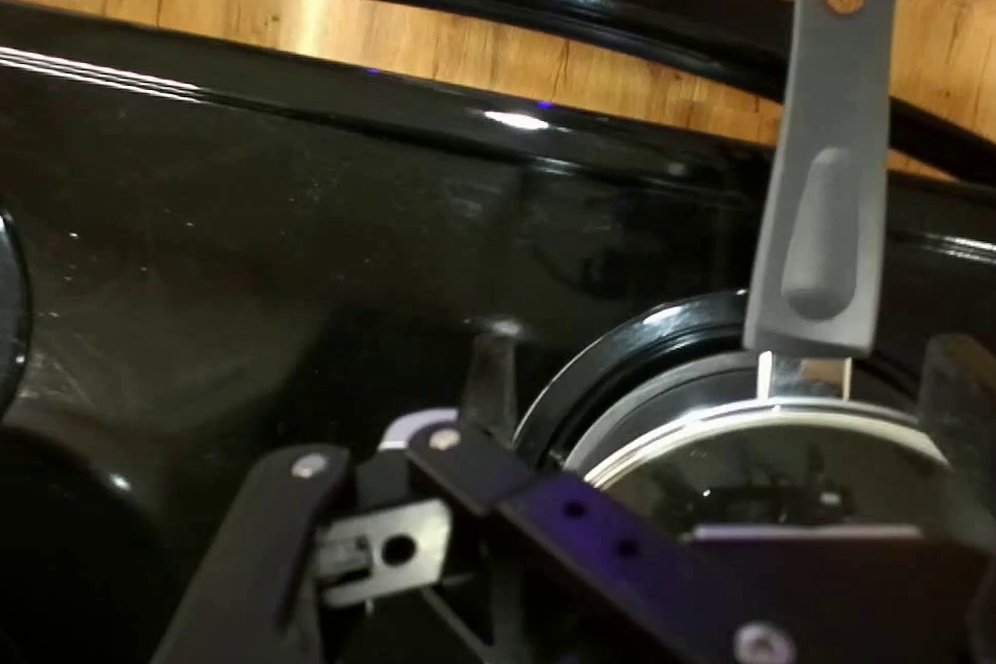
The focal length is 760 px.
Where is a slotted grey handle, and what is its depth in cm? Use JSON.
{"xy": [813, 300], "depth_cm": 22.9}
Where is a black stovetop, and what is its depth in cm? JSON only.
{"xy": [294, 217], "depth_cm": 33.9}
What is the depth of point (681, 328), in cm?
32.4
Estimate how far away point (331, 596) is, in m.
0.104
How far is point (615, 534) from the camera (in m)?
0.088
